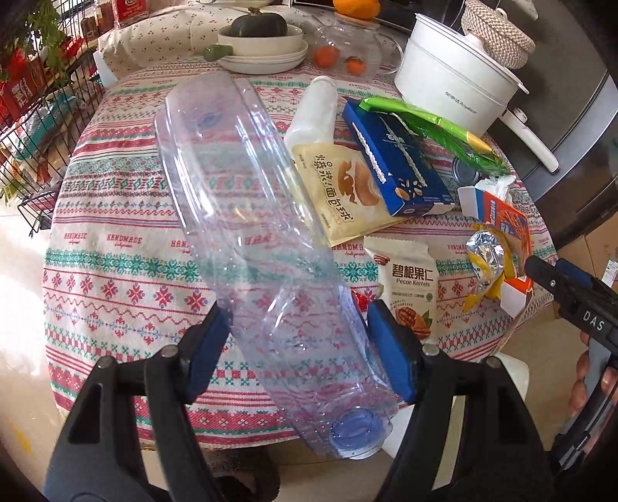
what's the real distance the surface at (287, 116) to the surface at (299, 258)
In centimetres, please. Around 23.9 centimetres, point to point.
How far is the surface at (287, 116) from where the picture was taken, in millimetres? I'd estimate 275 millimetres.
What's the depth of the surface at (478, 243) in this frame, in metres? Approximately 0.211 metres.
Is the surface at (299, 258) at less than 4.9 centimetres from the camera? no
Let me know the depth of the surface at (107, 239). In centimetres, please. The depth is 16.8 centimetres.
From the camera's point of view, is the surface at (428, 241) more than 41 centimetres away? no
